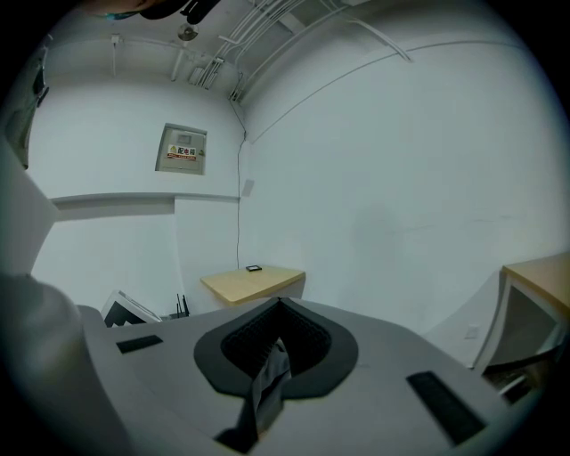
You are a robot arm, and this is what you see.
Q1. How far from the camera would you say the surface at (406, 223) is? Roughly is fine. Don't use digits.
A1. Fifty centimetres.

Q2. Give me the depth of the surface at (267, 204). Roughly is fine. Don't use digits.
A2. One hundred fifteen centimetres.

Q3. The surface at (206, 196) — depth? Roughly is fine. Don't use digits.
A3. One hundred eight centimetres.

